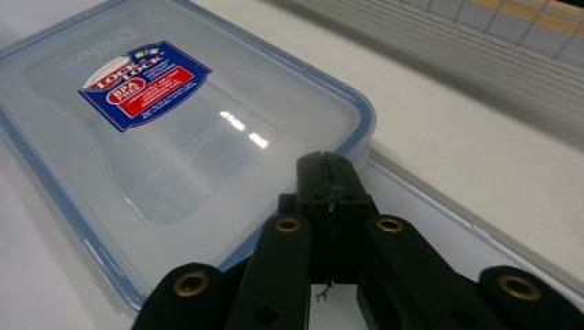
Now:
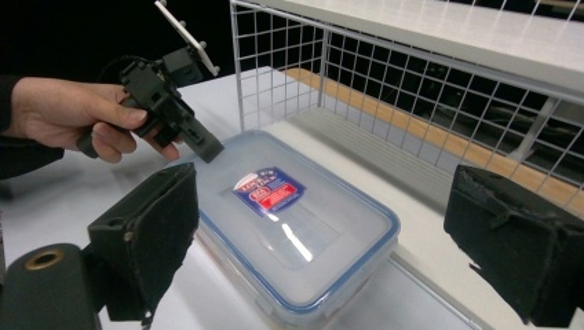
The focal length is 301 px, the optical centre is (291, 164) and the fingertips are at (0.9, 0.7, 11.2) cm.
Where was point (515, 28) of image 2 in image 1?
out of view
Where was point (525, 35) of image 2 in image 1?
out of view
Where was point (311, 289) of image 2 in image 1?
[201, 256]
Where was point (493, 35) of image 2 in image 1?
out of view
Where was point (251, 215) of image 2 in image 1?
[105, 130]
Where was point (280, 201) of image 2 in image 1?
[159, 100]
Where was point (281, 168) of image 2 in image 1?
[174, 42]
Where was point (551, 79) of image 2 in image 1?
out of view
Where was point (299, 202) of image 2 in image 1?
[199, 94]
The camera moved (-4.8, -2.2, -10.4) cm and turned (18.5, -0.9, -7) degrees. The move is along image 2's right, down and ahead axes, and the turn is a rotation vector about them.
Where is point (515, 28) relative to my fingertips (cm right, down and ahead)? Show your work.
Match in image 1: out of view, so can't triangulate
Depth by eye ≈ 21.4 cm
Right of the camera ≈ 16.2 cm
Down from the camera ≈ -9.9 cm
Offset = (right, down, depth) - fingertips = (16.2, -9.9, 21.4) - (0.9, 0.7, 11.2) = (15.3, -10.6, 10.2) cm
Between the fingers? no
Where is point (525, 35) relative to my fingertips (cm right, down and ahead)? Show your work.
Match in image 1: out of view, so can't triangulate
Depth by eye ≈ 19.6 cm
Right of the camera ≈ 15.4 cm
Down from the camera ≈ -8.6 cm
Offset = (right, down, depth) - fingertips = (15.4, -8.6, 19.6) - (0.9, 0.7, 11.2) = (14.5, -9.3, 8.4) cm
Between the fingers? no
